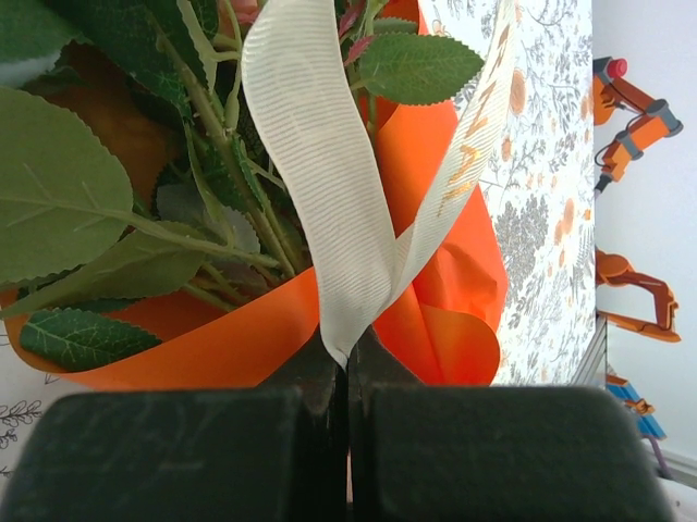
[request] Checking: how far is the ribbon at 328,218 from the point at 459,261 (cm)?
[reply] roughly 11 cm
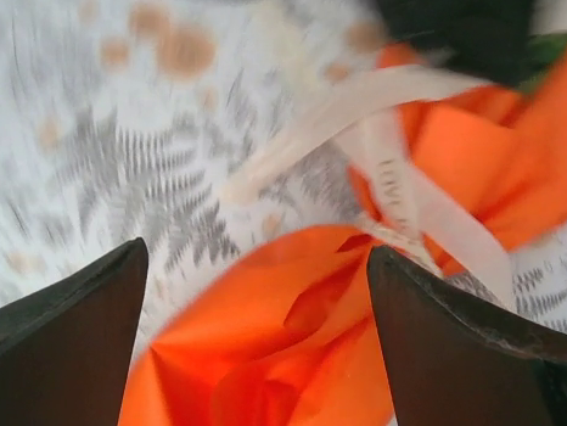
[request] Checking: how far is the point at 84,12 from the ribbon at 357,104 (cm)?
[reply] roughly 24 cm
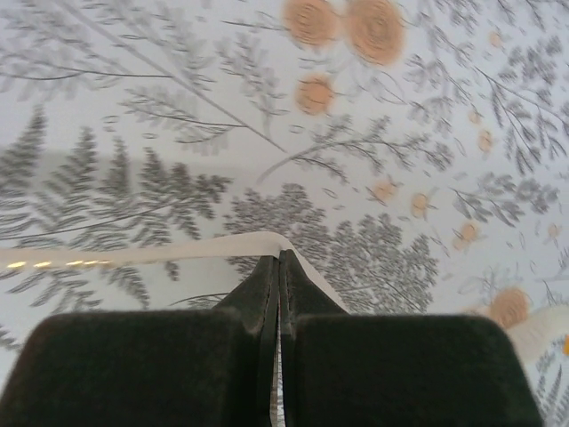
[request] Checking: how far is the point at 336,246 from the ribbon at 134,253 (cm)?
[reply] roughly 10 cm
